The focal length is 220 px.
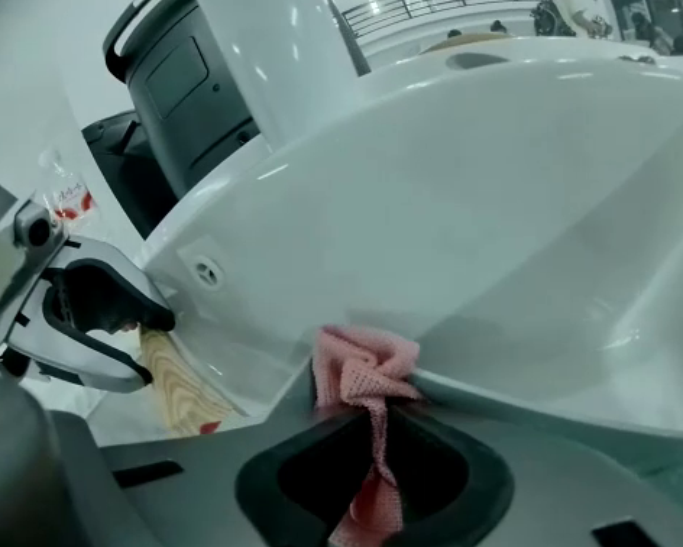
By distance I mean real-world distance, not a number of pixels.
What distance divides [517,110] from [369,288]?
0.094 meters

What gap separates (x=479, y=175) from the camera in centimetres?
6.4

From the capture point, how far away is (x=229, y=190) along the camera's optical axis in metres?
0.100

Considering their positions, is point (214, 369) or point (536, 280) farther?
point (214, 369)

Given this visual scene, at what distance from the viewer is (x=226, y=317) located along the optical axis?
15.5cm

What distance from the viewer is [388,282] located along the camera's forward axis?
9.9 cm

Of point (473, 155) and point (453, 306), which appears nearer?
point (473, 155)

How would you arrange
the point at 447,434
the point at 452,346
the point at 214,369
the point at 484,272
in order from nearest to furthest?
the point at 447,434
the point at 484,272
the point at 452,346
the point at 214,369

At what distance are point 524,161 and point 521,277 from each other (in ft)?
0.161

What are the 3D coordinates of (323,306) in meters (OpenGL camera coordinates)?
(-0.010, -0.018, -0.119)

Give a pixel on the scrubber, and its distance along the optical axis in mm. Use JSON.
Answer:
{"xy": [363, 366], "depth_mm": 98}

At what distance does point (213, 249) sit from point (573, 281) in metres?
0.190

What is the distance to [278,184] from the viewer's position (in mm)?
91

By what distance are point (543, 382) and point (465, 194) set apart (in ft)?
0.347

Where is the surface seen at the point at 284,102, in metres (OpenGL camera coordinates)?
(-0.026, 0.072, -0.082)

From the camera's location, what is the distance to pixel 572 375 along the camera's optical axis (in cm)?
6.8

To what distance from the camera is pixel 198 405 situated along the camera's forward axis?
104mm

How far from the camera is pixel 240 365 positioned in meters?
0.170
